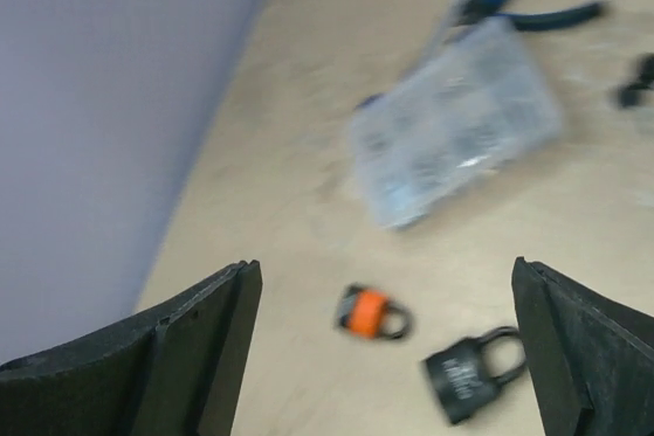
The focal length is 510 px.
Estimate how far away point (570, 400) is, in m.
0.101
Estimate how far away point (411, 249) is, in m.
0.504
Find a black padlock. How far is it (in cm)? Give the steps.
Pixel: (465, 382)
Endpoints: (463, 338), (495, 399)
Apparent size = √((495 - 463)² + (399 - 338)²) = 69 px
Actual size ≈ 5.2 cm
Depth = focal length × actual size / apparent size = 510 × 5.2 / 69 = 38.4 cm
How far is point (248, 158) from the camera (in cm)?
69.5
